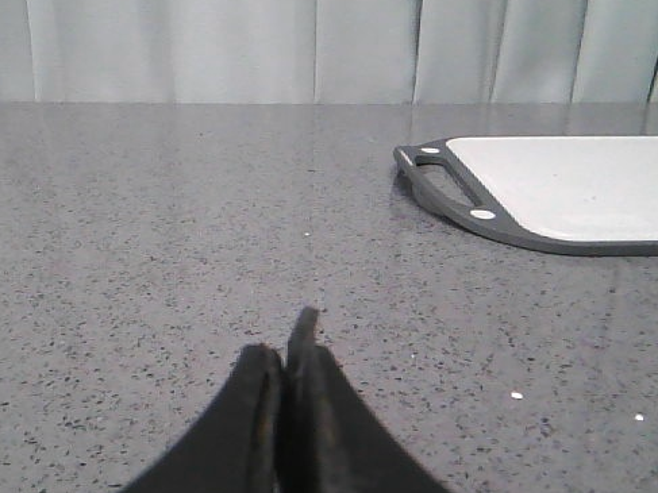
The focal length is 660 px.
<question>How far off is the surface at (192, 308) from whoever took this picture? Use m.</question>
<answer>Roughly 0.32 m.</answer>
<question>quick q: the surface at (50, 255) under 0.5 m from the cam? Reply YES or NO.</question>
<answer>YES.</answer>
